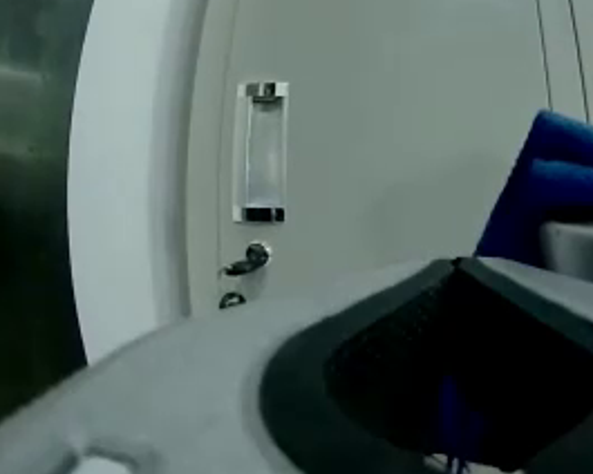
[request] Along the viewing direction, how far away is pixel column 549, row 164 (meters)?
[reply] 0.087 m or so.
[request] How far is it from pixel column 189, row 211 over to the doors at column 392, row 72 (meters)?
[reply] About 0.194 m.
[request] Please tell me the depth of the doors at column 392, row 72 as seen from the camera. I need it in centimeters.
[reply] Close to 22.2 cm.
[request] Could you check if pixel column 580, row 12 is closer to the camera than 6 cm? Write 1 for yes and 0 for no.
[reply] 0
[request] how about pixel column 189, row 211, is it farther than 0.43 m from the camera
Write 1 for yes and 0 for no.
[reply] 0
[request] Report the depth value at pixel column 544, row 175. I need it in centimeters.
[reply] It's about 8.8 cm away.
